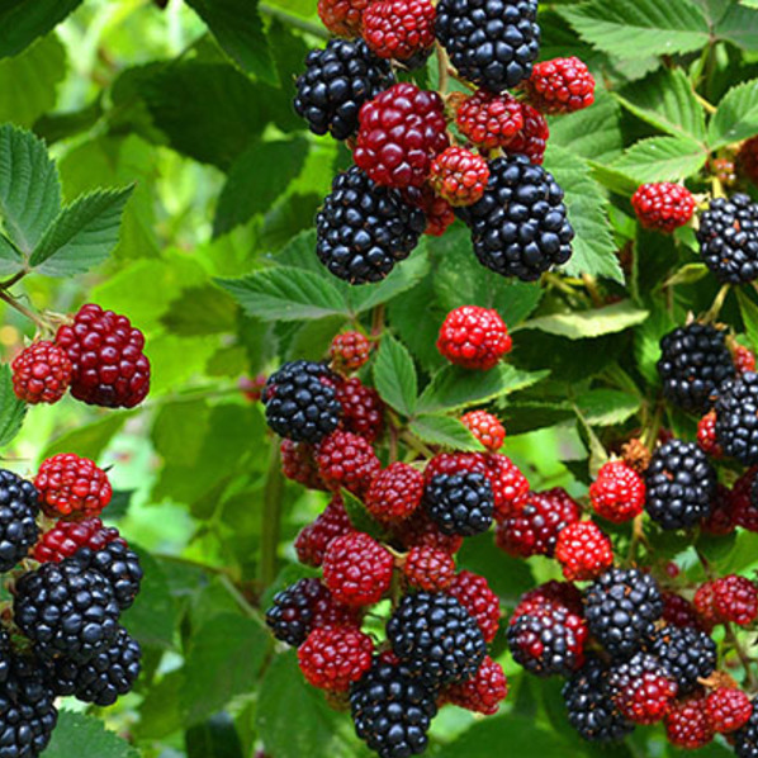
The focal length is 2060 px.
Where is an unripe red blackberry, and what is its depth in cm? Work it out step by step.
Pixel: (105, 358)
Endpoints: (79, 309), (132, 406)
Size in pixels = sqrt((132 - 79)**2 + (406 - 309)**2) = 111 px
Actual size ~ 2.4 cm
Distance = focal length * actual size / size in pixels = 2060 * 2.4 / 111 = 44.5 cm
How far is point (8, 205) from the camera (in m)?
0.463
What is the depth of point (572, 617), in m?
0.498
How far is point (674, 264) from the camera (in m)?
0.534
